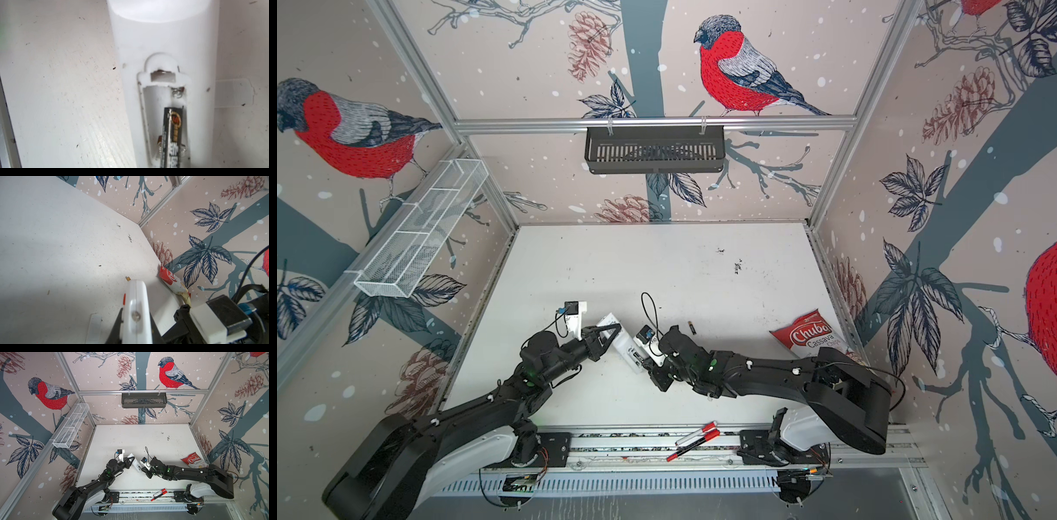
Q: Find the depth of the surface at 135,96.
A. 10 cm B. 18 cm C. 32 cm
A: A
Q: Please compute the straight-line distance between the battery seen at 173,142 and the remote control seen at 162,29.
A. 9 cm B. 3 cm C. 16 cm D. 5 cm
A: D
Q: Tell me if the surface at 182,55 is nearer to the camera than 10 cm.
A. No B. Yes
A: B
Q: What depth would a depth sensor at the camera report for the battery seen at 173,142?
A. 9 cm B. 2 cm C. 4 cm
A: A
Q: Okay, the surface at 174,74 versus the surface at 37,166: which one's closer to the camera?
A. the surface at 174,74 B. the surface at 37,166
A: A
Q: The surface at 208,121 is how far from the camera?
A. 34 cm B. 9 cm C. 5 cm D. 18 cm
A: B
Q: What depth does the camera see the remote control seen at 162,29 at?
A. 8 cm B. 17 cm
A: A
